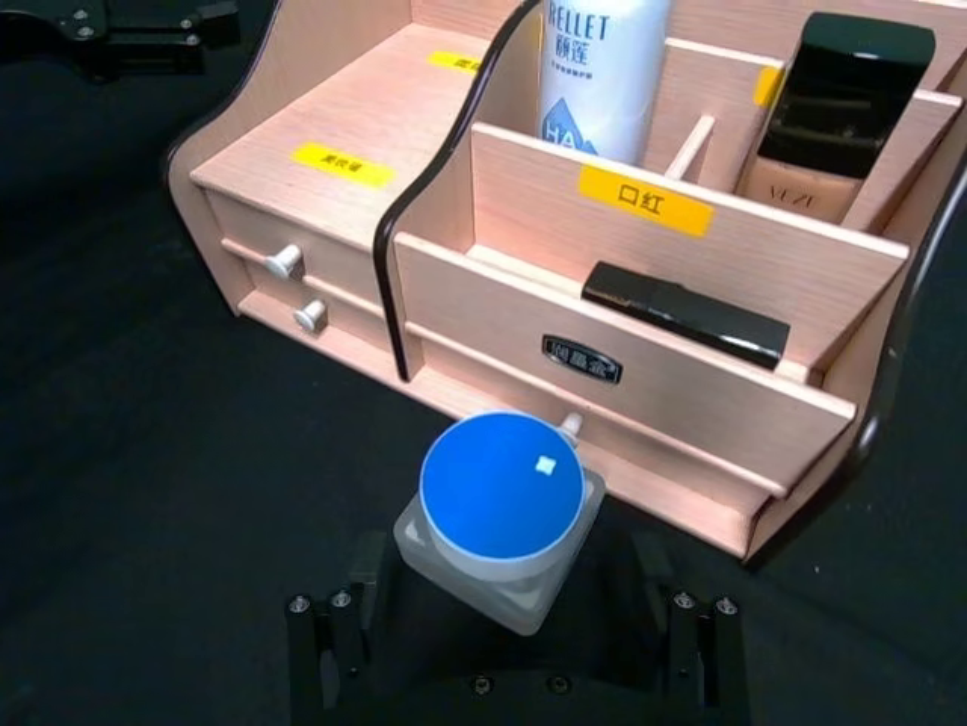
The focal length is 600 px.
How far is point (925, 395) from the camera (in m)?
0.274
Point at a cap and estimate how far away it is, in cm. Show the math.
Pixel: (857, 68)
Edges: (789, 71), (901, 114)
Size in the image = sqrt((901 - 789)^2 + (114 - 71)^2) = 120 px
True size: about 3.7 cm
Distance = focal length * true size / size in the image = 600 * 3.7 / 120 = 18.5 cm
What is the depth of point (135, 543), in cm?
24.2
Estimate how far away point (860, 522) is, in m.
0.238
